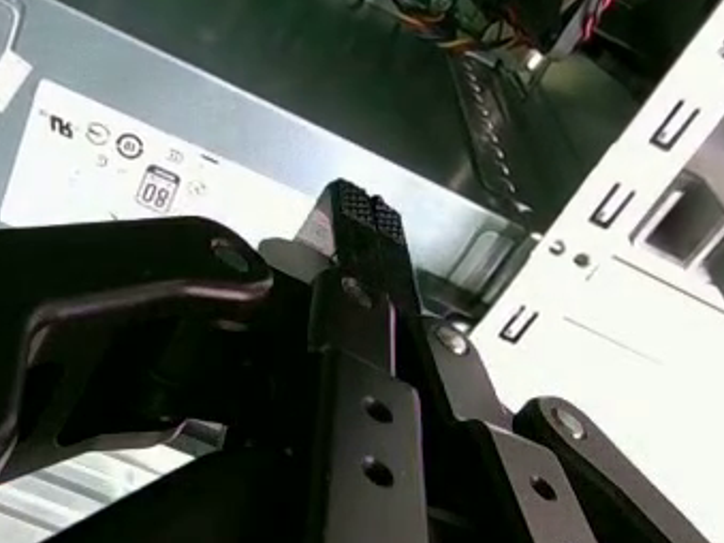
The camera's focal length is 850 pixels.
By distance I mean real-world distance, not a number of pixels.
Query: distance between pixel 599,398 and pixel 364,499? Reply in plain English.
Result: Estimated: 15.6 in.
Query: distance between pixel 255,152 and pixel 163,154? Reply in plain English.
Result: Estimated: 0.9 in.
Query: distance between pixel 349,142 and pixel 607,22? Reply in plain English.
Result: Estimated: 2.5 in.
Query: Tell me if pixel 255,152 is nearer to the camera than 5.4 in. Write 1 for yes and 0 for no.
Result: 0
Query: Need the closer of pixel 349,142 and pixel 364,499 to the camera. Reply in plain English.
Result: Pixel 364,499 is in front.
